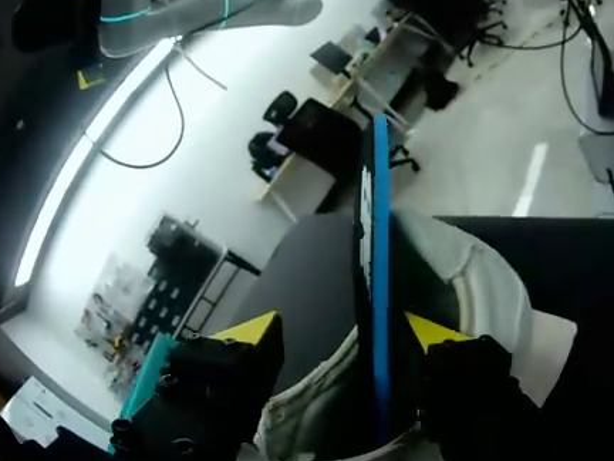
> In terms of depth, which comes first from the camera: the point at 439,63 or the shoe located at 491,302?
shoe located at 491,302
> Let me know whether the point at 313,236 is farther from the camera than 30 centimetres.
Yep
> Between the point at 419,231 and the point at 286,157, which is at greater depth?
point at 286,157
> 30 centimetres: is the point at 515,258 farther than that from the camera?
Nope
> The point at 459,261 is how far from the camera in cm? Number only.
11.4
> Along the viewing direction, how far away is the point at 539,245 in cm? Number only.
16.1
